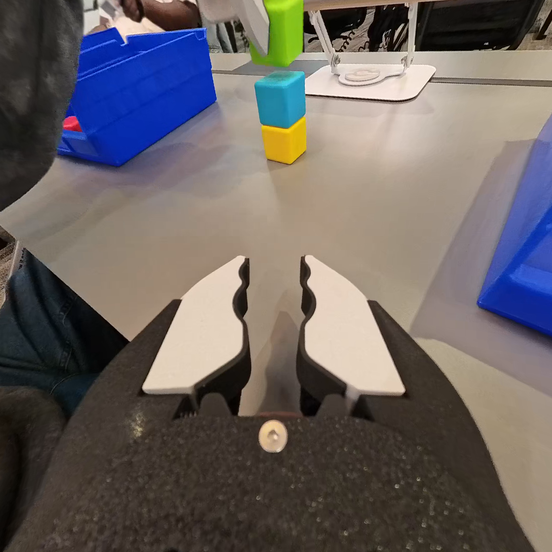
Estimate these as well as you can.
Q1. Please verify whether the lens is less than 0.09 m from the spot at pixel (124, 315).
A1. No

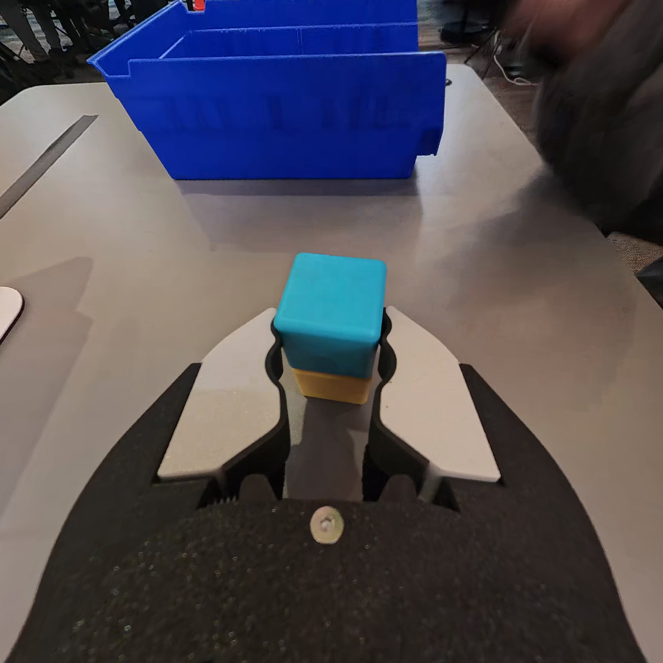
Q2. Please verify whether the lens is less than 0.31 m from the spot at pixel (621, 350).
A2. Yes

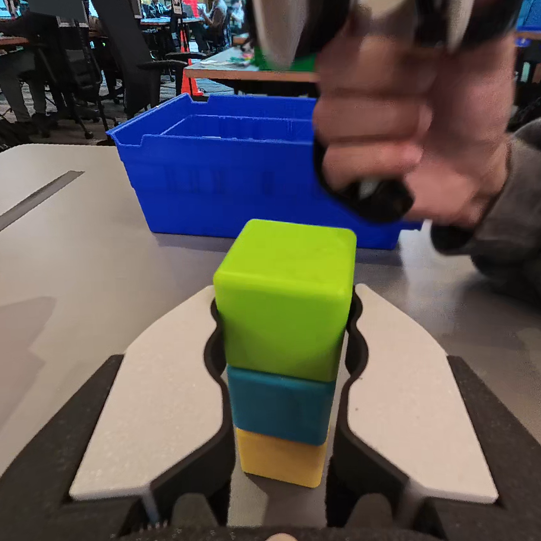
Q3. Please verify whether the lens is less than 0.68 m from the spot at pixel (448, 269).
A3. Yes

